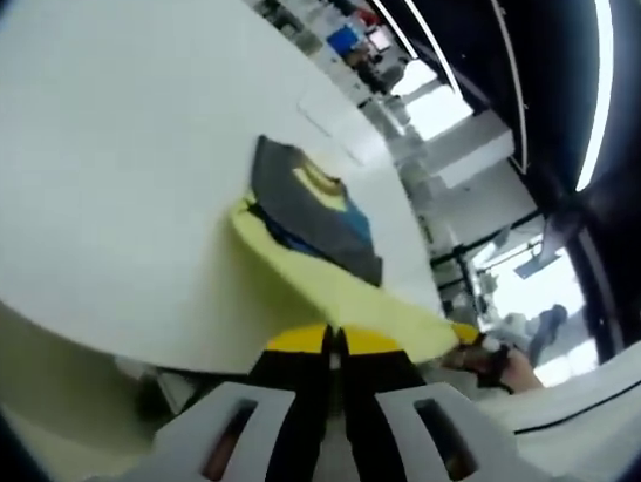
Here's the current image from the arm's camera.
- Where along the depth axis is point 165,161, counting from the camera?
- 22.6 cm
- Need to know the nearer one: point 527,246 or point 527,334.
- point 527,334
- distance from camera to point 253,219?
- 29.6 cm
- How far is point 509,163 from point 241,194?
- 587.8 cm
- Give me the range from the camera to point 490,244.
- 99.2 cm
